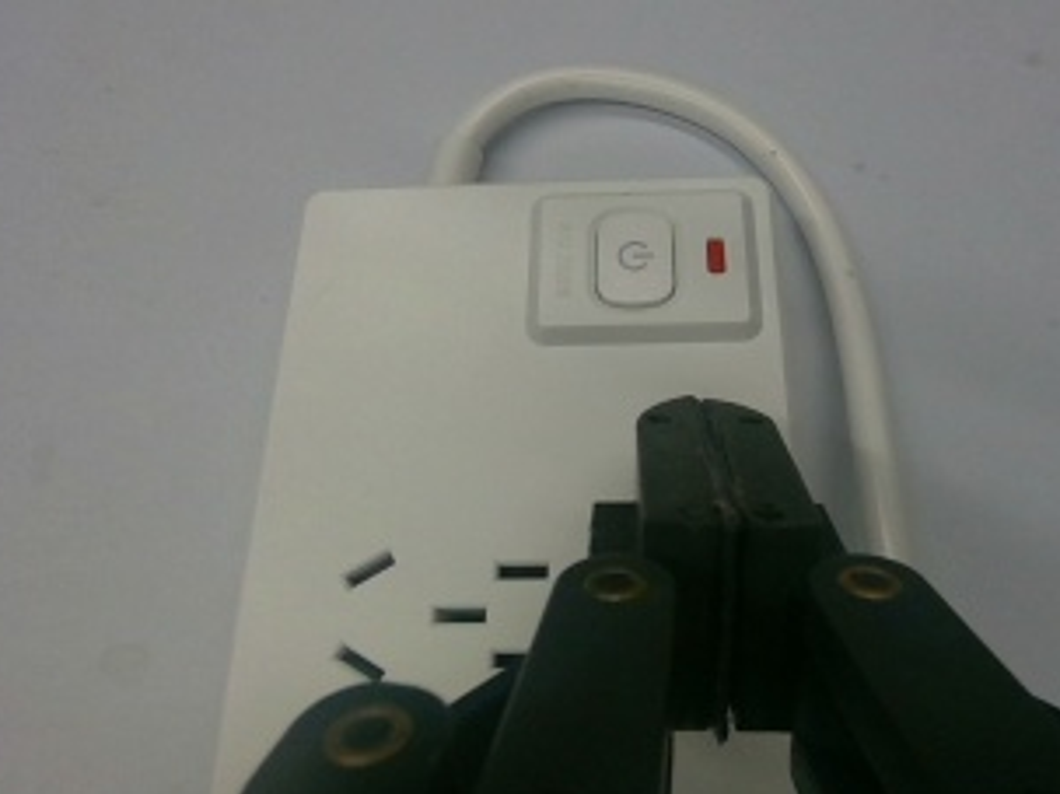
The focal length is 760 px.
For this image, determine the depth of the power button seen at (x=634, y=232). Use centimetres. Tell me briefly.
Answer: From the lens, the power button seen at (x=634, y=232) is about 13.1 centimetres away.
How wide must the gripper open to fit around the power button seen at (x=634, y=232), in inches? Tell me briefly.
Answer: The width across the power button seen at (x=634, y=232) works out to 0.5 inches.
